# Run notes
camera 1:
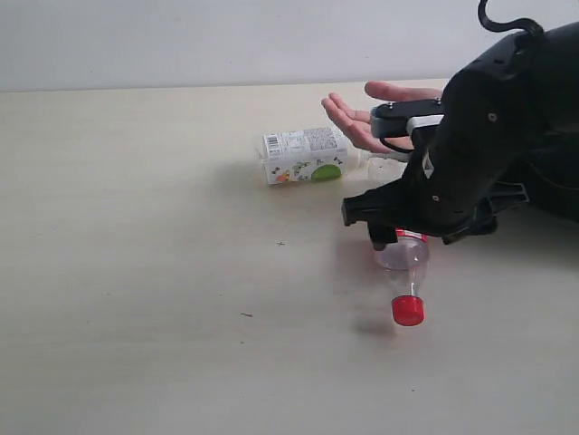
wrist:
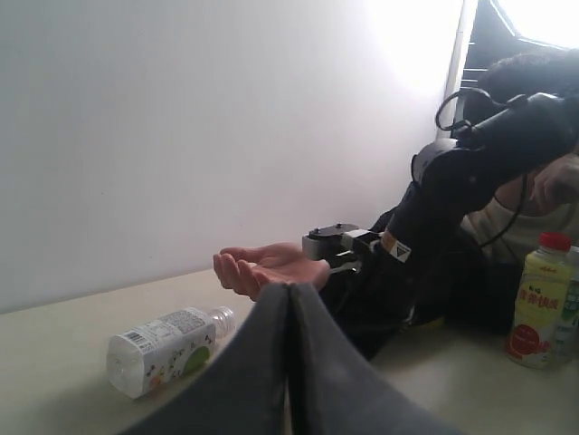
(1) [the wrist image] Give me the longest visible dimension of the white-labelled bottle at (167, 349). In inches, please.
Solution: 6.8 inches
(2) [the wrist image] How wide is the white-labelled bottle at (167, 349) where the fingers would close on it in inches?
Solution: 2.8 inches
